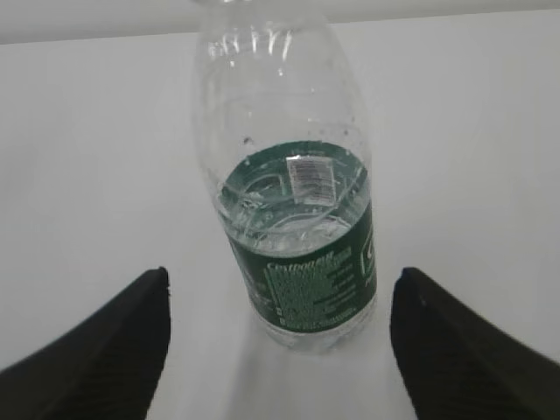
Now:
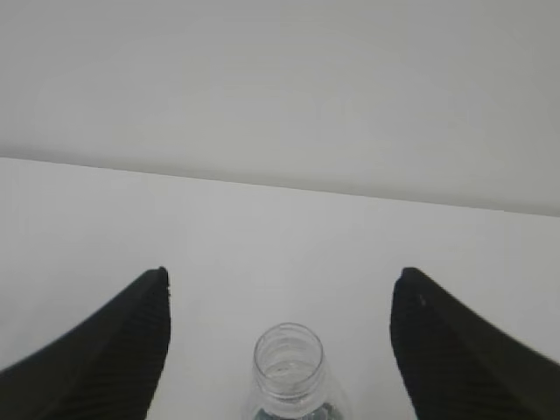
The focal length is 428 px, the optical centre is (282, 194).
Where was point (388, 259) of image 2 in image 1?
[403, 74]
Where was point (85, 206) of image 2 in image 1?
[48, 75]
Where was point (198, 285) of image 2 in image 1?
[178, 127]
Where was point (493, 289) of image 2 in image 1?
[536, 82]
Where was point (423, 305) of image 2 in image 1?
on the gripper
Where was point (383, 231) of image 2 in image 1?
[395, 50]
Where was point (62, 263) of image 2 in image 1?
[23, 126]
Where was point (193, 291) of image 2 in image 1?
[173, 132]
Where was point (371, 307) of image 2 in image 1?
[385, 120]
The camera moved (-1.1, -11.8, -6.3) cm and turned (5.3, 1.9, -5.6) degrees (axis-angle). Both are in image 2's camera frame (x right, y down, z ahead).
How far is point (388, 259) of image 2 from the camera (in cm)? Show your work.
Same point in image 1: (403, 74)
Lens distortion: small
With the camera's turn undone = (403, 74) rotated by (-5.3, -1.9, 5.6) degrees = (394, 128)
Parallax in y = 128 - 259 = -131 px
Pixels from centre = 128 - 194 = -66 px
Depth = (focal length * move down - pixels from centre * move ahead) / parallax = (428 * (-11.8) - (-66) * (-6.3)) / (-131) = (-5050.4 - 415.8) / (-131) = -5466.2 / (-131) = 41.7 cm
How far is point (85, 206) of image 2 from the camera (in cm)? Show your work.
Same point in image 1: (48, 75)
Lens distortion: small
With the camera's turn undone = (48, 75) rotated by (-5.3, -1.9, 5.6) degrees = (46, 92)
Parallax in y = 92 - 206 = -114 px
Pixels from centre = 92 - 194 = -102 px
Depth = (focal length * move down - pixels from centre * move ahead) / parallax = (428 * (-11.8) - (-102) * (-6.3)) / (-114) = (-5050.4 - 642.6) / (-114) = -5693 / (-114) = 49.9 cm
